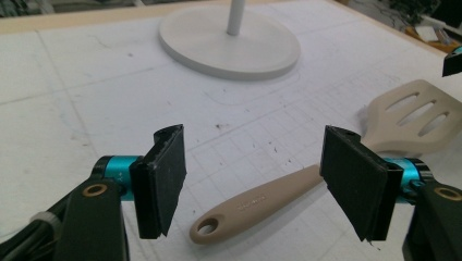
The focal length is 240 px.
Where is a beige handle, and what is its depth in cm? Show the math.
Position in the image: (231, 218)
Edge pixels: (249, 190), (263, 219)
Size in pixels = √((263 − 249)² + (219 − 190)²) = 32 px
Physical size ≈ 2.2 cm
Distance = focal length × physical size ÷ size in pixels = 240 × 2.2 ÷ 32 = 16.5 cm
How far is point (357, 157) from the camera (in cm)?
8.0
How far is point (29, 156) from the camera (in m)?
0.180
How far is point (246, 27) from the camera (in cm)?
37.3
